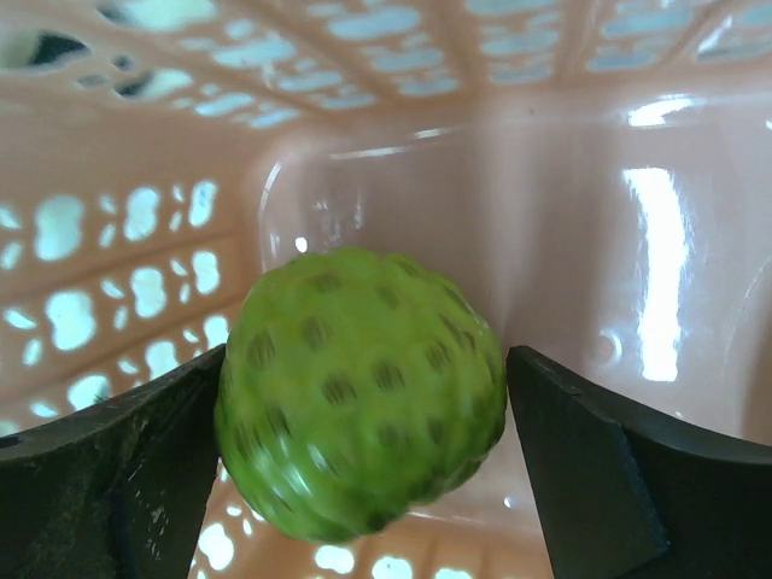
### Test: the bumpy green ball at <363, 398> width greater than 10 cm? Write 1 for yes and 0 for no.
0

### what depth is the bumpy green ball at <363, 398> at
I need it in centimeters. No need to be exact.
10 cm.

